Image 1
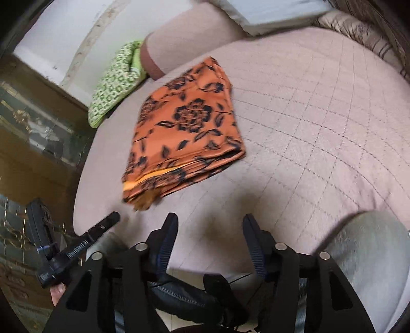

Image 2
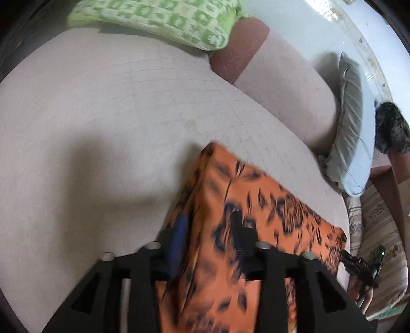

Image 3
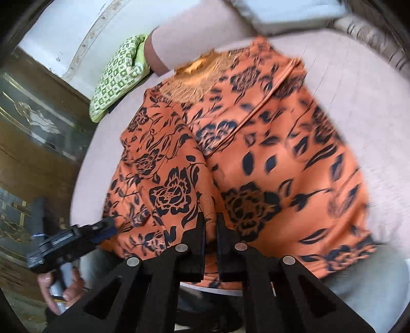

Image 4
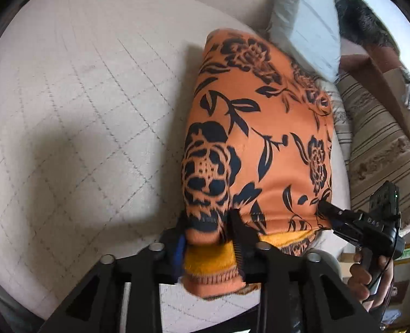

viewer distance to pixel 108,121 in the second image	7.4 in
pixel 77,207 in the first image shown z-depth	23.5 in
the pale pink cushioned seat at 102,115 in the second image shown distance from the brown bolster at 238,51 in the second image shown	15.6 in
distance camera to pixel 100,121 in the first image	30.9 in
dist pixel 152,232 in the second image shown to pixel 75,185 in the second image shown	4.3 in
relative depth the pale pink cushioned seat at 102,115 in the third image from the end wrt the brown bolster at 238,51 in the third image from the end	-6.3 in
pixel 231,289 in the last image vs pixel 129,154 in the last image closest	pixel 231,289 in the last image
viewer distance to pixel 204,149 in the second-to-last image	9.5 in
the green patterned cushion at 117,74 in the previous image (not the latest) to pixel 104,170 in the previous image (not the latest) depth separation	3.7 in
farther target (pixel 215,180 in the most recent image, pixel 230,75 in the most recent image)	pixel 230,75 in the most recent image
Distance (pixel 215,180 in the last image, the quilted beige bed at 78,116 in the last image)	4.5 in
